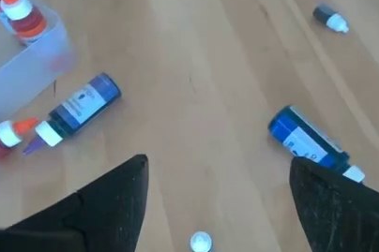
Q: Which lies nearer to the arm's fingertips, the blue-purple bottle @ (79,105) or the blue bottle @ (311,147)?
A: the blue bottle
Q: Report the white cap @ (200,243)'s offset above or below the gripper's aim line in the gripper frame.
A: 0.122 metres down
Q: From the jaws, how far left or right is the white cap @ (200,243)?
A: 0.003 metres left
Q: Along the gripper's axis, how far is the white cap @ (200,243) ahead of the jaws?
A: 0.103 metres
